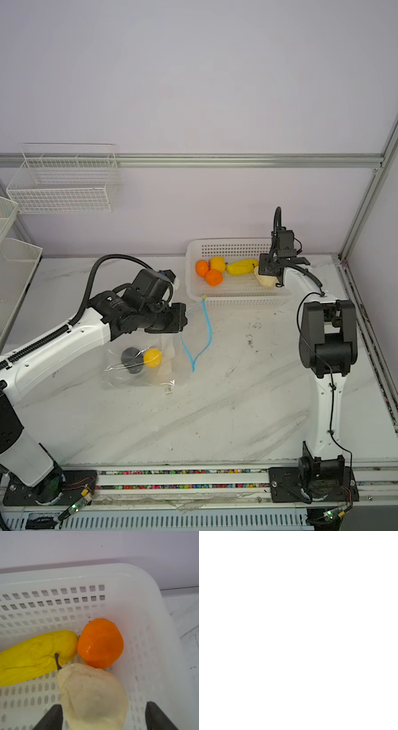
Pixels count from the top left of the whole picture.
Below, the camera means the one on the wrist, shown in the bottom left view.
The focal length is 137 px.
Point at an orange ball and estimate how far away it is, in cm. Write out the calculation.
Location: (100, 642)
Edge pixels: (81, 634), (121, 653)
Size in the image = √((121 - 81)² + (653 - 634)²) = 44 px
True size ≈ 5.6 cm
Depth = focal length × true size / size in the image = 137 × 5.6 / 44 = 17.4 cm
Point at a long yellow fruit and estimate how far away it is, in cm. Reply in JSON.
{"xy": [28, 659], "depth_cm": 16.3}
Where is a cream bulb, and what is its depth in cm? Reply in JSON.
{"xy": [93, 704], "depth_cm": 12.6}
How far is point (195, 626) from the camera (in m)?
0.233
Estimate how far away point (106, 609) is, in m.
0.179
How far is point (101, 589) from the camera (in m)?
0.155
